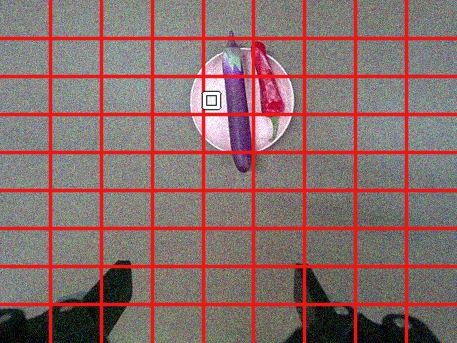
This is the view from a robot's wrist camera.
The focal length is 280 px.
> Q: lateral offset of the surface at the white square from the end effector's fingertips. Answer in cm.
2.9 left
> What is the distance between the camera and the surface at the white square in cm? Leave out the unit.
55.4
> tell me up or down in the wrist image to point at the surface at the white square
up
